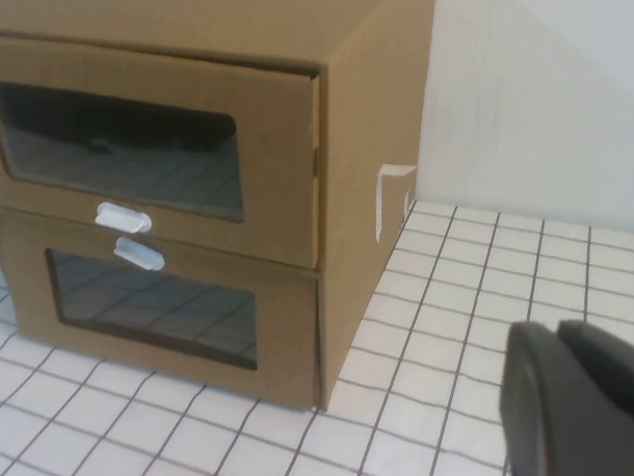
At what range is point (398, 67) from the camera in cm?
52.2

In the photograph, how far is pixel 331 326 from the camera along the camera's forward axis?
1.495ft

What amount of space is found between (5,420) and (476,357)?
1.277ft

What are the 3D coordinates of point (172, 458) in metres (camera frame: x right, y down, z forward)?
(-0.107, 0.164, 0.464)

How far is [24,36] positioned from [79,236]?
0.144 m

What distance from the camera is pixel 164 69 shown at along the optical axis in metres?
0.358

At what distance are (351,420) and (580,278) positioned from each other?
294 mm

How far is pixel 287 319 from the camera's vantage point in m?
0.442

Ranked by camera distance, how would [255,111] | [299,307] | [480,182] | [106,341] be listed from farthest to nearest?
[480,182], [106,341], [299,307], [255,111]

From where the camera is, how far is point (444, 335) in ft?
1.864

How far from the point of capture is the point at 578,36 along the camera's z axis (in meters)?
0.607

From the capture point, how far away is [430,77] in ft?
2.215

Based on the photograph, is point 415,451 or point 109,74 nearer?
point 109,74

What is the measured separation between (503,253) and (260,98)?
408 millimetres

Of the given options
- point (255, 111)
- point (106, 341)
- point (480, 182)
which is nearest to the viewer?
point (255, 111)

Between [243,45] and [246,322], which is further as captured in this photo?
[246,322]

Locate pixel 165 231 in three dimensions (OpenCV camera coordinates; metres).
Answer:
(-0.103, -0.005, 0.427)

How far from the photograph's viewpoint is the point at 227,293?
1.470ft

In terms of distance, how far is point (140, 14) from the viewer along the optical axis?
41.3 cm

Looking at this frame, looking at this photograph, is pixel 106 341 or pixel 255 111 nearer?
pixel 255 111

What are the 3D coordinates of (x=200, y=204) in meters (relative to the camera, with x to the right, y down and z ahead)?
(-0.077, -0.022, 0.414)

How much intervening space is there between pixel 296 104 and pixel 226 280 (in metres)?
0.150

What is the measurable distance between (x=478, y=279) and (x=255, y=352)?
26.7cm
